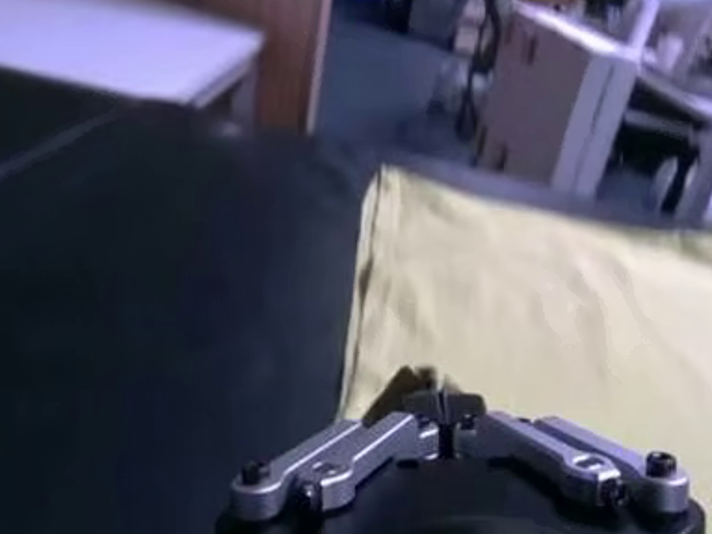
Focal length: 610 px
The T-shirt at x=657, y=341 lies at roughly 43 cm from the camera.
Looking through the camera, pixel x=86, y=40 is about 86 cm away.
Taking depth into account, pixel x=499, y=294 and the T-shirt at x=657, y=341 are 12 cm apart.
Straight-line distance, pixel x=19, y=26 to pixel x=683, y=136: 394 cm.
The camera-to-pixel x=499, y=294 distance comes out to 45 cm.
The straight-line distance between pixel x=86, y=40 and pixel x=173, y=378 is 71 cm.
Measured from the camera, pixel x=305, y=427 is 31 cm away.
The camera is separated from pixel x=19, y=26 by 85 cm.
